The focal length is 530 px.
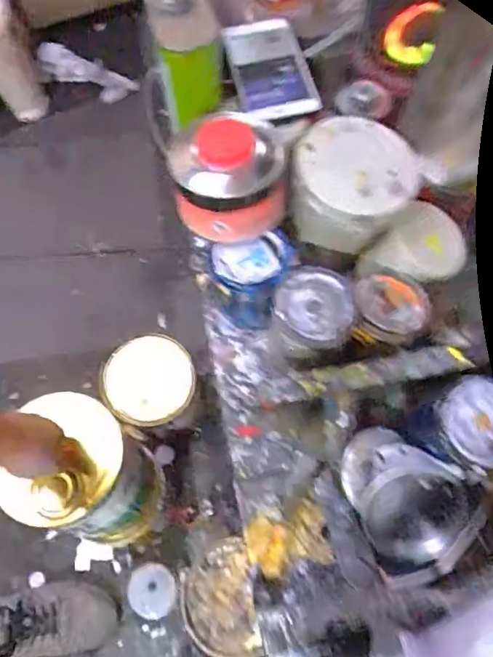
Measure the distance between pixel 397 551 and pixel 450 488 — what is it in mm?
76

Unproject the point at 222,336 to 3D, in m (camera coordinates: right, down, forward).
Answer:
(-0.026, 0.009, 0.560)

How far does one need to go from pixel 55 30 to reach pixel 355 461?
1.567 meters

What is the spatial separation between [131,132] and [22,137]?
0.321m

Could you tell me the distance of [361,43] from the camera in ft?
2.102

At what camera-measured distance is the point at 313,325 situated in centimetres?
46.8

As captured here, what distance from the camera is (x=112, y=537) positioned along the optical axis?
80.5cm

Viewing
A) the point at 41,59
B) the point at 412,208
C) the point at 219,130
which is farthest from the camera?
the point at 41,59

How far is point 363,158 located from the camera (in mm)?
488

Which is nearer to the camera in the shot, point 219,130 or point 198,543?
point 219,130

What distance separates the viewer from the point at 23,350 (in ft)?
4.163

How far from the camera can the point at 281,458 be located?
0.507 m

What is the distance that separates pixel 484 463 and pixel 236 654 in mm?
517

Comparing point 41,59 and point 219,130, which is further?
point 41,59

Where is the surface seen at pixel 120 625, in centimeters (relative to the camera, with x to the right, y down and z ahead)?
(-22.6, 53.1, 94.5)

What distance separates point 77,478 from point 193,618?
30.7cm

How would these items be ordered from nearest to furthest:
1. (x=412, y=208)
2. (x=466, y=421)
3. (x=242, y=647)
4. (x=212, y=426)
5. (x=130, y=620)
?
(x=466, y=421), (x=412, y=208), (x=242, y=647), (x=130, y=620), (x=212, y=426)

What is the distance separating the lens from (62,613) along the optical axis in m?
0.902

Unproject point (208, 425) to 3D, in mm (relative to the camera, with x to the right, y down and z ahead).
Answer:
(-78, 199, 1082)

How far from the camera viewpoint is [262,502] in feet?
1.651

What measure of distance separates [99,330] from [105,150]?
510 millimetres

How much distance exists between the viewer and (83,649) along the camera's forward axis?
0.930m

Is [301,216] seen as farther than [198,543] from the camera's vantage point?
No
